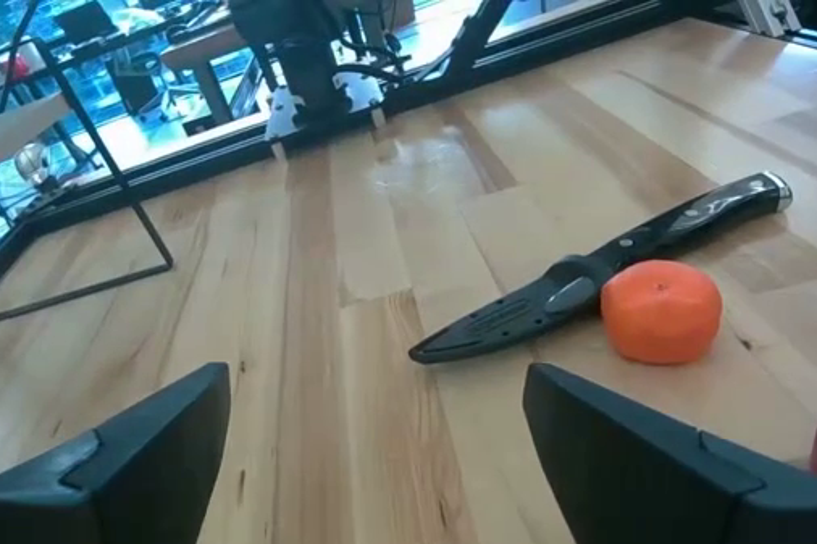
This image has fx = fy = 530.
Is the small orange at (659, 312) closer to the left or right edge of the photo? right
Measuring x from the photo's centre, increasing to the right, is the small orange at (659, 312)'s horizontal error negative or positive? positive
